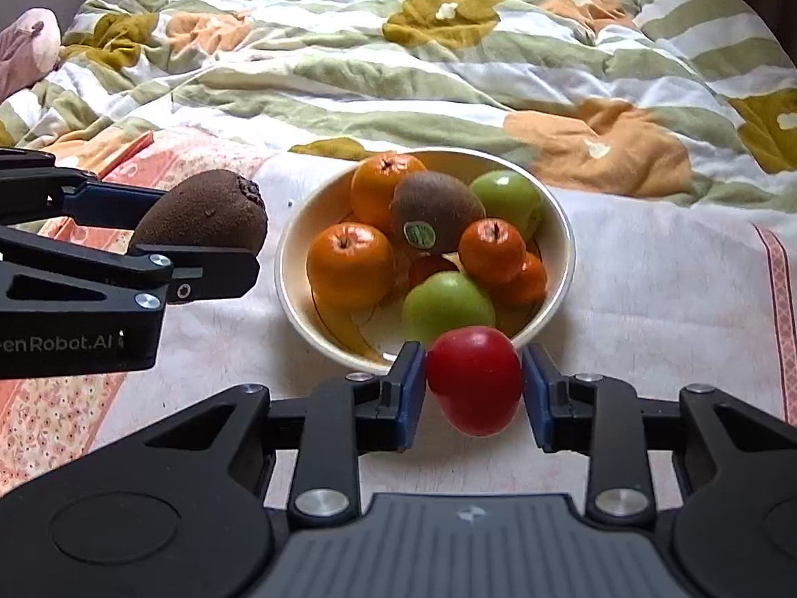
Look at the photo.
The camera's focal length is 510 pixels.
Suppose a pointer is wrongly resting on the small red tomato seen at x=475, y=373 instead of the brown kiwi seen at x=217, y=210. To fix it, should it slide left or right in the picture?

left

From the camera's viewpoint, should the small red tomato seen at x=475, y=373 be moved right or left to close the sideways gap to the brown kiwi?

left

Scanning this photo from bottom to top, which of the small red tomato seen at x=475, y=373 or the brown kiwi do you reach last?

the brown kiwi

